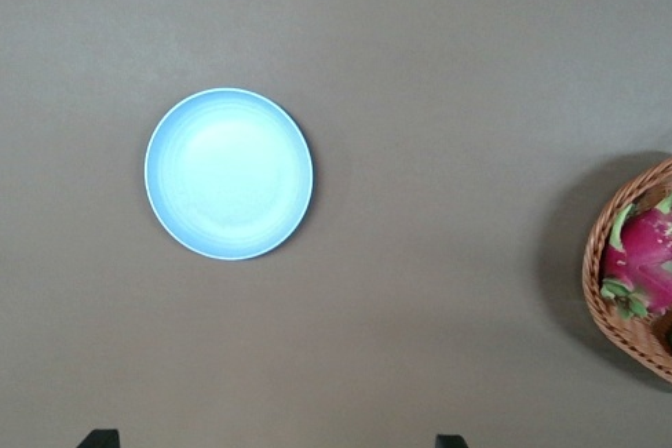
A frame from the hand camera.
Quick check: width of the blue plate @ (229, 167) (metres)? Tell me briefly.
The estimated width of the blue plate @ (229, 167) is 0.197 m.
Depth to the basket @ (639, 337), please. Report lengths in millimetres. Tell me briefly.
The basket @ (639, 337) lies at roughly 626 mm from the camera.
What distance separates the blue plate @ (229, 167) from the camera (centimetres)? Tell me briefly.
The blue plate @ (229, 167) has a depth from the camera of 64.0 cm.
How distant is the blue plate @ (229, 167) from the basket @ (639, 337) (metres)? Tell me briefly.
Straight-line distance, the basket @ (639, 337) to the blue plate @ (229, 167): 0.527 m.
